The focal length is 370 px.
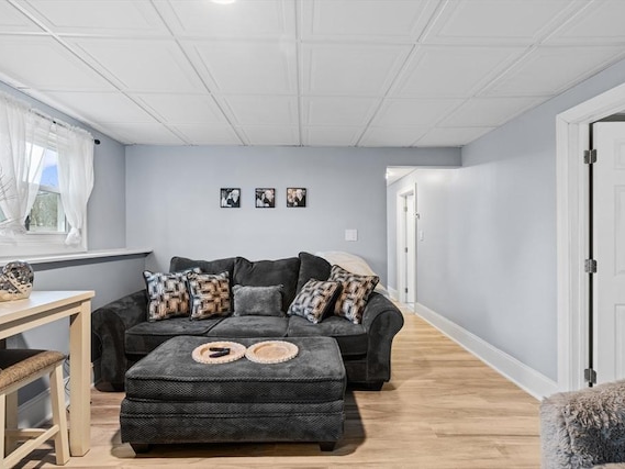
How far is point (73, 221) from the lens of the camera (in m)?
3.09

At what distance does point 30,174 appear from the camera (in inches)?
100

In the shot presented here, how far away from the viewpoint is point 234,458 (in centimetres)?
211

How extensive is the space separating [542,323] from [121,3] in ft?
11.2

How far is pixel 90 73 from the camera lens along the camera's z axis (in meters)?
2.31

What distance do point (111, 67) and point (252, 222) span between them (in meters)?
2.25

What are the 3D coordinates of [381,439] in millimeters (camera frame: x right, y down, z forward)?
(428, 1272, 2280)

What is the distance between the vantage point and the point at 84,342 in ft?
7.06

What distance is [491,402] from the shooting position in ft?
9.12

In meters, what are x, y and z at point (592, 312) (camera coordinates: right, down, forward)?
(1.96, 0.55, 2.58)

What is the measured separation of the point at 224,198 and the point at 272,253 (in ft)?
2.74

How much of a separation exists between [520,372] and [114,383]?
3340mm

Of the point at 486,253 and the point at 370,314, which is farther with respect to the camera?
the point at 486,253

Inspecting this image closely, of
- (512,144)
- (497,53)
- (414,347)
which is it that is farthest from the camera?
(414,347)

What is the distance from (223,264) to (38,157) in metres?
1.79

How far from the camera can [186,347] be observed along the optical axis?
254cm

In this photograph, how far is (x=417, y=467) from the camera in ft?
6.62

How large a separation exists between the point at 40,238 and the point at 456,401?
3.40 meters

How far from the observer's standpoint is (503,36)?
191cm

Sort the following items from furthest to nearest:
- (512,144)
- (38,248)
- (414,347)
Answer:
(414,347) > (512,144) > (38,248)

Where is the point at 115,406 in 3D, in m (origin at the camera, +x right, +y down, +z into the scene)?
(-1.46, 1.28, 2.74)

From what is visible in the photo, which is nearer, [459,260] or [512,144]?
[512,144]

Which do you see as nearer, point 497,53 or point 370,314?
point 497,53
